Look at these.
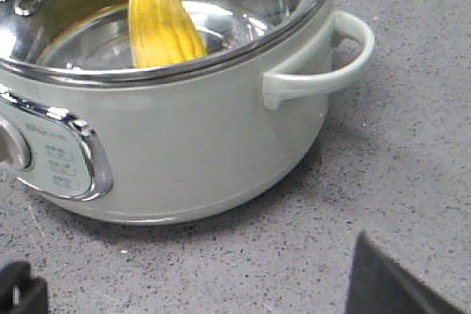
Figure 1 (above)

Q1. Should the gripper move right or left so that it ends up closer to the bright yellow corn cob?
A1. Left.

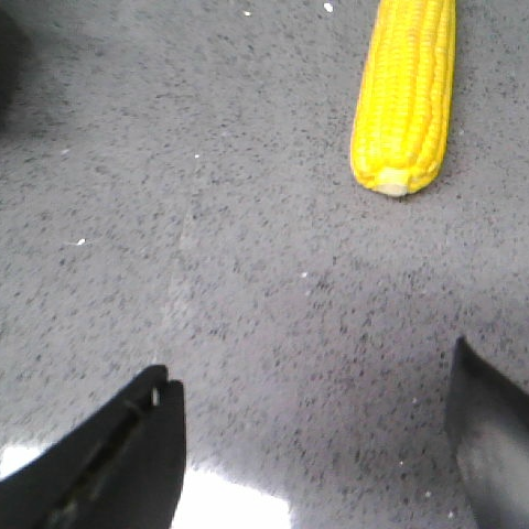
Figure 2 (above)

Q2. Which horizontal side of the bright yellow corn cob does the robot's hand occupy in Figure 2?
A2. Left.

